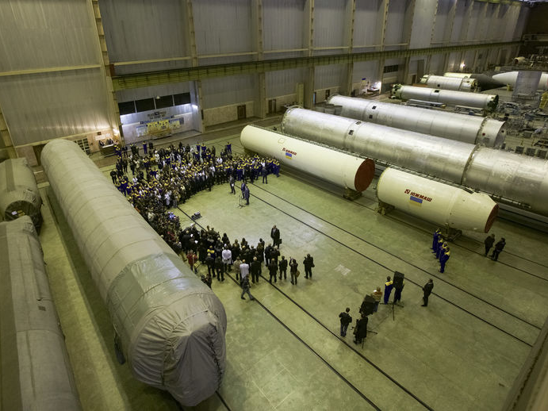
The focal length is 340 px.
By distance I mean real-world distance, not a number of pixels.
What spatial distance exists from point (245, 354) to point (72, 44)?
24749 millimetres

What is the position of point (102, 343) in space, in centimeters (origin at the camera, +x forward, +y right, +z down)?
(1151, -569, 459)

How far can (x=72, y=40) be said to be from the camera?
79.5 feet

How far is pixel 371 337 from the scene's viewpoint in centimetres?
1121

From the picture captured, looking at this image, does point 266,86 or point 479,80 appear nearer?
point 266,86

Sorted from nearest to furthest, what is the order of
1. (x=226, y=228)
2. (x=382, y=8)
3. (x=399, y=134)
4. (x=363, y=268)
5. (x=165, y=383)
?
(x=165, y=383)
(x=363, y=268)
(x=226, y=228)
(x=399, y=134)
(x=382, y=8)

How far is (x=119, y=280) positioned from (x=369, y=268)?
31.8 feet

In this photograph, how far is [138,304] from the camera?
8.55 meters

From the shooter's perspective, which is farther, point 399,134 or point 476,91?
point 476,91

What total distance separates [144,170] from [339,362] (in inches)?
789

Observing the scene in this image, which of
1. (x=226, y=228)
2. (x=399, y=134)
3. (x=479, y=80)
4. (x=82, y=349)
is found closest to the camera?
(x=82, y=349)

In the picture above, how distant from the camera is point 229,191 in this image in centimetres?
2138

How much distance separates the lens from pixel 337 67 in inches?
1741

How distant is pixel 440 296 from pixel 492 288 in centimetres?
233

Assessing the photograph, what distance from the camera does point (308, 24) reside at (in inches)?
1467

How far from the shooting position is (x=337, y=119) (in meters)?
24.3

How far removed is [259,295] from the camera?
43.3ft

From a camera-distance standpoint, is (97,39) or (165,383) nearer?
(165,383)

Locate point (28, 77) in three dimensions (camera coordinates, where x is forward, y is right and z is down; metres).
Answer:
(23.39, -16.38, -8.58)

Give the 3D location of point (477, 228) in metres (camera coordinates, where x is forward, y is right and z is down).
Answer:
(14.56, 9.05, 1.04)

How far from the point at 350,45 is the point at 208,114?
69.4ft

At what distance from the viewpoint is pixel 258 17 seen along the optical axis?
32.9m

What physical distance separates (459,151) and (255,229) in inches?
473
